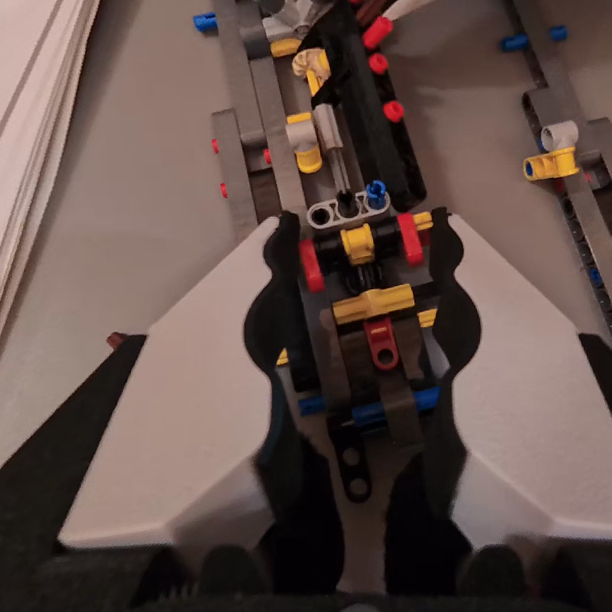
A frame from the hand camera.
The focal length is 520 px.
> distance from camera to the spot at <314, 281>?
approx. 0.139m
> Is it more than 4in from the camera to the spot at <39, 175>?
yes
